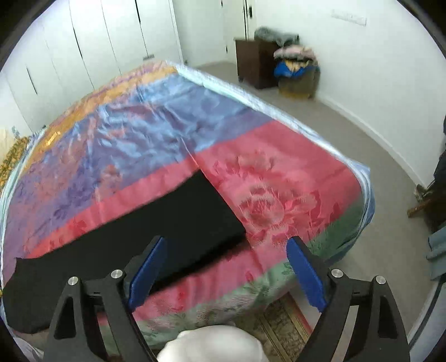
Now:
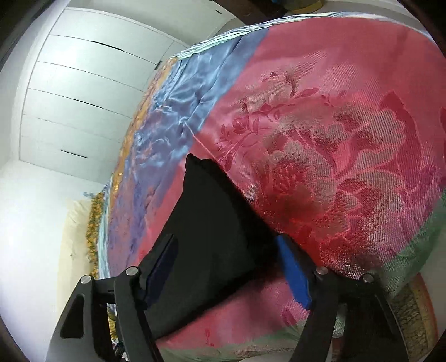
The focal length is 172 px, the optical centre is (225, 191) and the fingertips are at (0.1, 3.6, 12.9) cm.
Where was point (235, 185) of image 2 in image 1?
[222, 199]
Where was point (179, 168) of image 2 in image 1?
[163, 169]
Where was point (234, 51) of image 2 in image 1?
[241, 115]
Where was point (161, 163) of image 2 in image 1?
[136, 154]
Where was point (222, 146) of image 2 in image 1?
[214, 174]
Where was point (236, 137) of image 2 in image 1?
[228, 174]
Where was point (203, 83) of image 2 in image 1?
[203, 117]
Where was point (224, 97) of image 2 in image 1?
[223, 143]
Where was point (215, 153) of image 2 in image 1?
[207, 175]
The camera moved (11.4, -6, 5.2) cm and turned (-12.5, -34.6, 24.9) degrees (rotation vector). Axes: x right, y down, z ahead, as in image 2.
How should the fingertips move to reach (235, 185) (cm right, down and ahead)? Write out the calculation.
In image 1: (222, 199)
Lens distortion: small
With the camera's turn undone = (222, 199) rotated by (12.5, 34.6, -24.9) degrees = (332, 133)
Disparity in x = 332 - 235 = 97 px
Pixels from centre = 332 - 225 = 107 px
Depth = (focal length × move right - pixels from centre × move ahead) / disparity = (172 × 11.4 - 107 × 5.2) / 97 = (1960.8 - 556.4) / 97 = 1404.4 / 97 = 14.5 cm
Right of the camera = (x - centre x) × depth / focal length = (235 - 225) × 14.5 / 172 = 0.8 cm
Down from the camera = (y - centre y) × depth / focal length = (185 - 191) × 14.5 / 172 = -0.5 cm
From the fingertips = (right, down, depth) - fingertips = (0.8, -0.5, 14.5) - (0.1, 3.6, 12.9) = (0.7, -4.1, 1.6) cm
If I closed now, would that point be between the fingertips? no
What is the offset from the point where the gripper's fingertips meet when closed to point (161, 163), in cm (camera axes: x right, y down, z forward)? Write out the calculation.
In image 1: (136, 154)
Lens distortion: too large to triangulate
Depth by eye ≈ 32.2 cm
Right of the camera ≈ -12.7 cm
Down from the camera ≈ -5.6 cm
From the fingertips = (right, down, depth) - fingertips = (-12.7, -5.6, 32.2) - (0.1, 3.6, 12.9) = (-12.8, -9.2, 19.3) cm
If I closed now, would that point be between the fingertips? no
